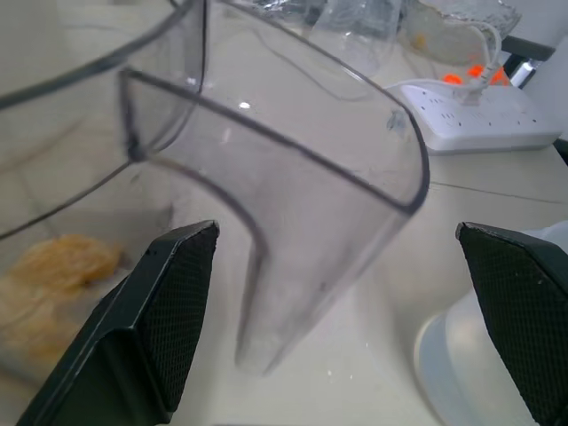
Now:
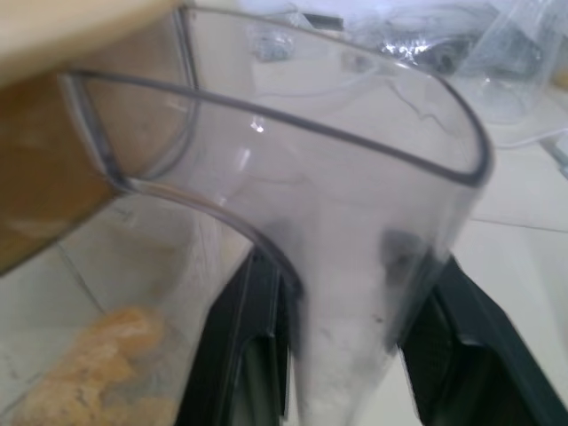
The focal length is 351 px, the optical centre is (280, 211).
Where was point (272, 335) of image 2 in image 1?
on the gripper
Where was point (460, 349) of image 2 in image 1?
on the gripper
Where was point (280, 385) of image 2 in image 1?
on the gripper
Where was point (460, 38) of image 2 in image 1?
out of view
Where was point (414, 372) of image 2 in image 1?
on the gripper
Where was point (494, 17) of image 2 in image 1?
out of view
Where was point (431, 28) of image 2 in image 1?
out of view
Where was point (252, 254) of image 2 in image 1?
on the gripper
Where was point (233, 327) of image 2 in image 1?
on the gripper
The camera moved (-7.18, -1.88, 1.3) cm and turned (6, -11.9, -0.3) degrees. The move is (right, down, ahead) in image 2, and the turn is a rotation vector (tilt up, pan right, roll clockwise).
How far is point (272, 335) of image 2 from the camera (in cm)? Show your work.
Same point in image 1: it moves with the camera, so can't triangulate
Depth ≈ 6.1 cm
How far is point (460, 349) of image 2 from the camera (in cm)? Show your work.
Same point in image 1: it moves with the camera, so can't triangulate
Depth ≈ 6.1 cm
